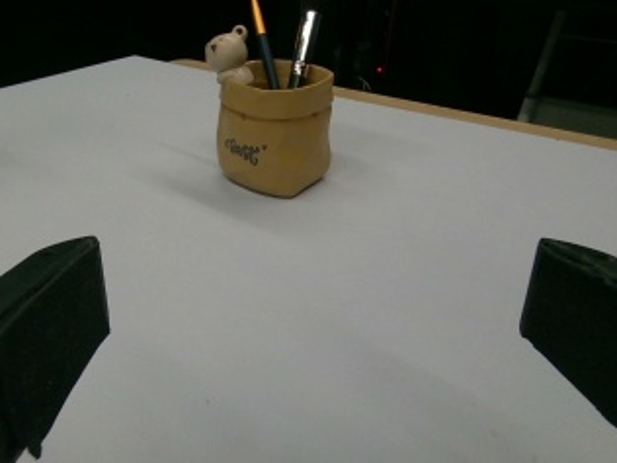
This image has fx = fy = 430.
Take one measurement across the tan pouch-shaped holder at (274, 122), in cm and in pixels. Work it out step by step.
Real span ≈ 7.6 cm
Opposite edges: (217, 126), (326, 132)
Span in pixels = √((326 − 217)² + (132 − 126)²) = 109 px
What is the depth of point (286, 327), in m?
0.202
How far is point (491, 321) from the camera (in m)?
0.202
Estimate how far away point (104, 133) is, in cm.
40.9
